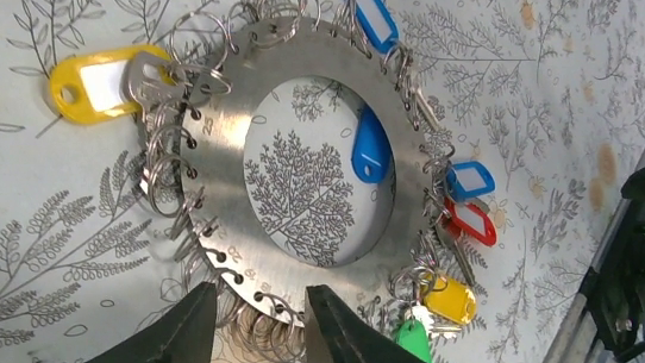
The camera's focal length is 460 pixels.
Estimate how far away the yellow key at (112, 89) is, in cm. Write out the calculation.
Actual size ≈ 2.2 cm
Edges: (105, 52), (117, 115)
Apparent size = √((117 − 105)² + (115 − 52)²) = 64 px
Depth = focal length × actual size / apparent size = 460 × 2.2 / 64 = 15.8 cm
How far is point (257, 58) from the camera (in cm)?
19.2
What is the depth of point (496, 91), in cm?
31.3
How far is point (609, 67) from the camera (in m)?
0.434
